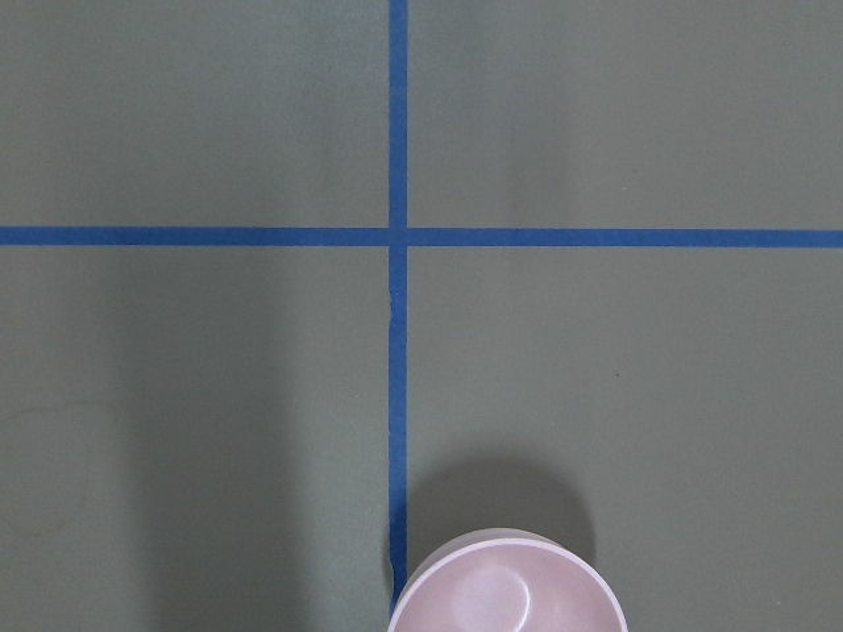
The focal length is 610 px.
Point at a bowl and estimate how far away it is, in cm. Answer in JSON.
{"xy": [495, 579], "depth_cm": 34.3}
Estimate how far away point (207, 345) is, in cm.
33.3
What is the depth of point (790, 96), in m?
0.35
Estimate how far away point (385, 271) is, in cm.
33.8
